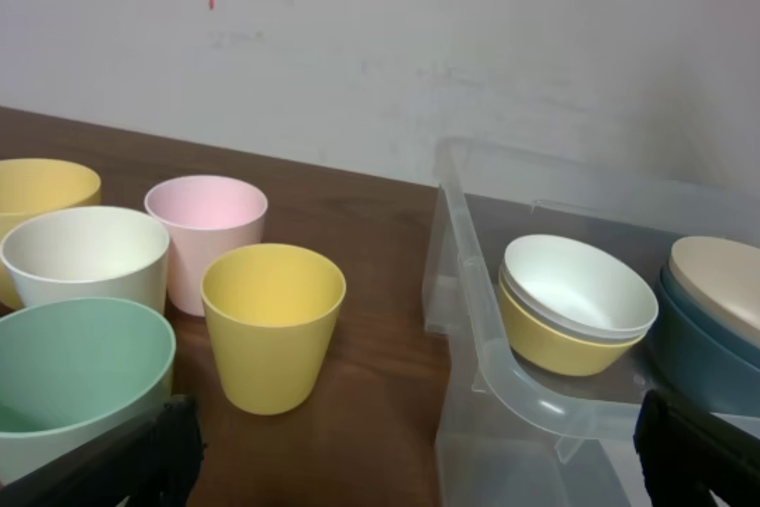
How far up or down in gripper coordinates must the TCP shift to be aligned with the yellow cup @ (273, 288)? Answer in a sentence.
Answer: In the end effector's frame, the vertical correction needed to align with the yellow cup @ (273, 288) is 3.0 inches down.
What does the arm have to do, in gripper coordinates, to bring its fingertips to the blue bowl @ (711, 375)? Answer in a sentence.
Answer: The hand-frame displacement from the fingertips to the blue bowl @ (711, 375) is 8.3 inches right, 5.6 inches down and 7.0 inches forward.
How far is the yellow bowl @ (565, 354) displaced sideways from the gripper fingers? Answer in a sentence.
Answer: To be in line with the yellow bowl @ (565, 354), the fingertips should slide 4.4 inches right.
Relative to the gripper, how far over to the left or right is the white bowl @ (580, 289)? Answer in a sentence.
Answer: Lining my fingers up with the white bowl @ (580, 289) takes a sideways move of 5.8 inches right.
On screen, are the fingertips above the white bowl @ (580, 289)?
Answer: No.
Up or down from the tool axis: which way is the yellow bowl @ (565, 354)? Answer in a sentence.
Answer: To aim directly at the yellow bowl @ (565, 354), the end effector must shift, in its own frame, down.
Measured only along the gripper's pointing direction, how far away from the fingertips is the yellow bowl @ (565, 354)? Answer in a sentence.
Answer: Counting only the direction the gripper points, the yellow bowl @ (565, 354) is ahead of the jaw tips by 7.5 inches.
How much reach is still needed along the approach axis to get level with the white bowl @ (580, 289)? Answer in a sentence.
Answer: The remaining forward travel before the fingers are even with the white bowl @ (580, 289) is 10.8 inches.
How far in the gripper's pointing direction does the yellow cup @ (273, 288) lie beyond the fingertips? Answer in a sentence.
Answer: Depth-wise, along the approach, the yellow cup @ (273, 288) lies in front of the fingers by 7.2 inches.
